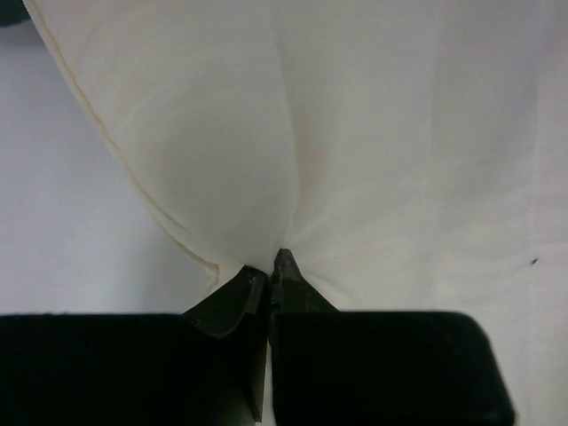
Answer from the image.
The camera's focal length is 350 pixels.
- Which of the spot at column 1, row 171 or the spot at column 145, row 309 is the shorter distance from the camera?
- The spot at column 1, row 171
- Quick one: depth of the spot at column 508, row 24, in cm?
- 20.1 centimeters
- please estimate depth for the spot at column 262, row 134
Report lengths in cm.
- 20.0 centimeters
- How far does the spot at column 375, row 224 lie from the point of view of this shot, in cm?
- 22.0 centimeters
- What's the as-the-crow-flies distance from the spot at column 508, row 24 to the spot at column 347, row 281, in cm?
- 18.2 centimeters
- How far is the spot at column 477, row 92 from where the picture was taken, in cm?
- 21.0 centimeters
